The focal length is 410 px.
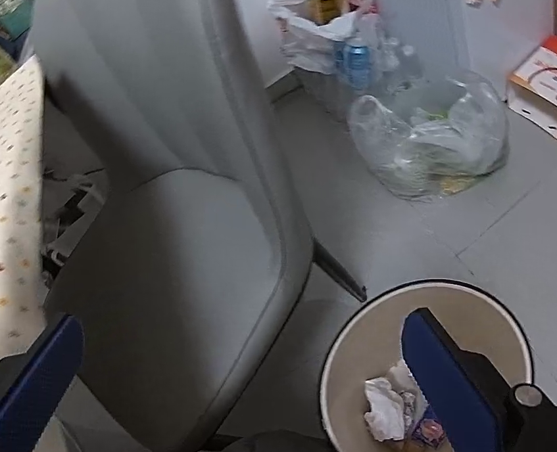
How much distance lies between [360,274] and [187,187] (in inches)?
18.76

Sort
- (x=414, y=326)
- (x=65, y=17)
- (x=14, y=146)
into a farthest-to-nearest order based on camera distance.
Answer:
(x=65, y=17) → (x=14, y=146) → (x=414, y=326)

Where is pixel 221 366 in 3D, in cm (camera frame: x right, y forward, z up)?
(-6.7, 47.2, -17.3)

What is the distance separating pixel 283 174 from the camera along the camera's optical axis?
412 mm

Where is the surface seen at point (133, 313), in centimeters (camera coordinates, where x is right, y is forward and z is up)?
(-21.1, 56.2, -13.2)

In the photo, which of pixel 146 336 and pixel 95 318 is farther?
pixel 95 318

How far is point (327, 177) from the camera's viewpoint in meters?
1.109

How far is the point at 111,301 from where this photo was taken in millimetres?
589

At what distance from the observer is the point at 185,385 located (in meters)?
0.475

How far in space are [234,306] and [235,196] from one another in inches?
6.96

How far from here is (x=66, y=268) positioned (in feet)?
2.219

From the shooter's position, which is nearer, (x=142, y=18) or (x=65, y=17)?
(x=142, y=18)

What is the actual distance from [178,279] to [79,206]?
27.53 inches

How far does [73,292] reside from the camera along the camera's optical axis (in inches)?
24.89

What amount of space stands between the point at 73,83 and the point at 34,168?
287mm

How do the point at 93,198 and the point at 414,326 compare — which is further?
the point at 93,198

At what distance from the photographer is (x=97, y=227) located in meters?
0.694

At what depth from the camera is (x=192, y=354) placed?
0.494 m

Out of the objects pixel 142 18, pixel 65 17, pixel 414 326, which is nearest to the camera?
pixel 414 326

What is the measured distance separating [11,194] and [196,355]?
29.9 centimetres

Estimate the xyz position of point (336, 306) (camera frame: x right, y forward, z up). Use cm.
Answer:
(13.4, 91.1, -18.5)

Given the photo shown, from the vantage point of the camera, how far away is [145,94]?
567mm

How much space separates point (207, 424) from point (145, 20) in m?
0.520
